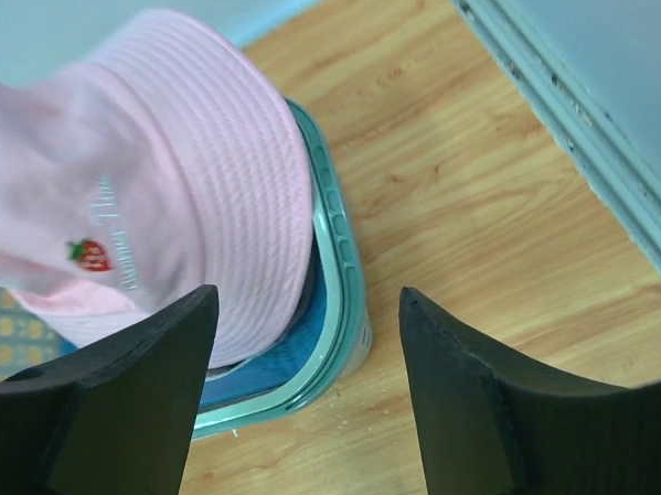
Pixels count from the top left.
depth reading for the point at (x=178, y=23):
23.2 cm
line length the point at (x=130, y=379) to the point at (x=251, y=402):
14.1 cm
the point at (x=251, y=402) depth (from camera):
21.5 cm
